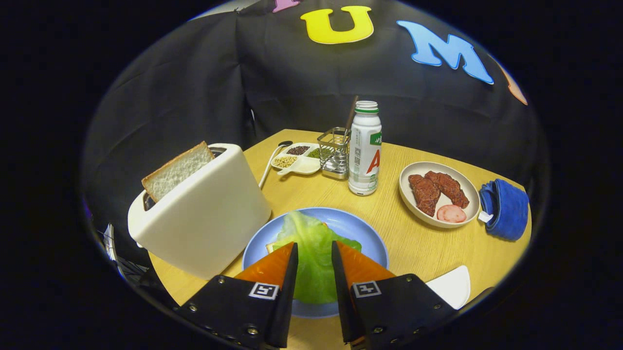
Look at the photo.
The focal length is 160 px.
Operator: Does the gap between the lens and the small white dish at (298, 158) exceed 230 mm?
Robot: Yes
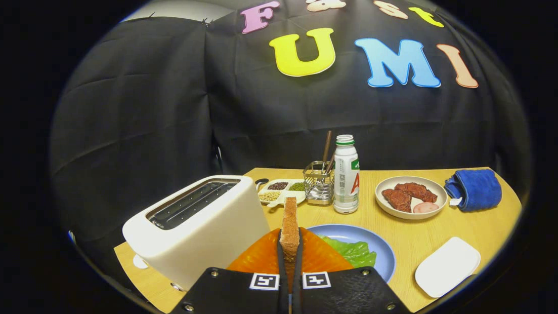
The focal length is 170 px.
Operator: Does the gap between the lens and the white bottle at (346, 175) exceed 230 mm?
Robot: Yes
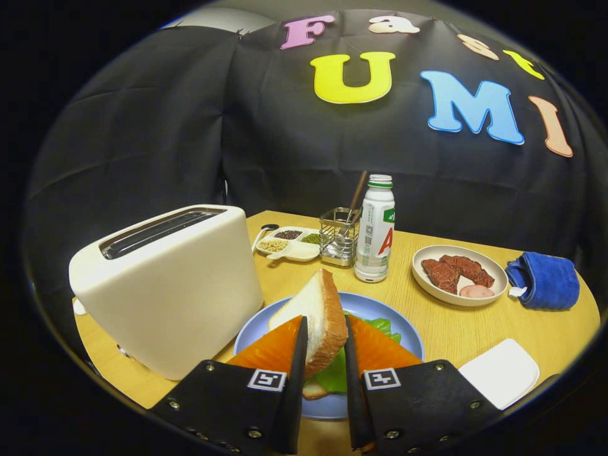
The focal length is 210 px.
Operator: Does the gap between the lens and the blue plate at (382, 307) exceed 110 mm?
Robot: Yes
